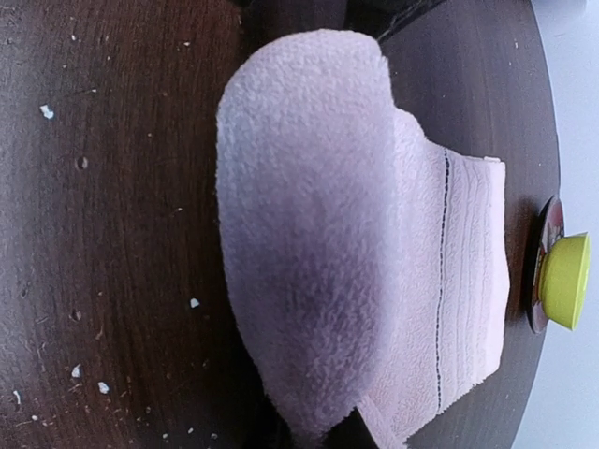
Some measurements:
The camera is 9 cm above the tabletop.
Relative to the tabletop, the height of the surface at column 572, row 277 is 5 cm.
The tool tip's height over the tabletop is 2 cm.
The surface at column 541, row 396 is 2 cm above the tabletop.
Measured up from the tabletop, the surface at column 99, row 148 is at 0 cm.
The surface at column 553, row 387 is 3 cm above the tabletop.
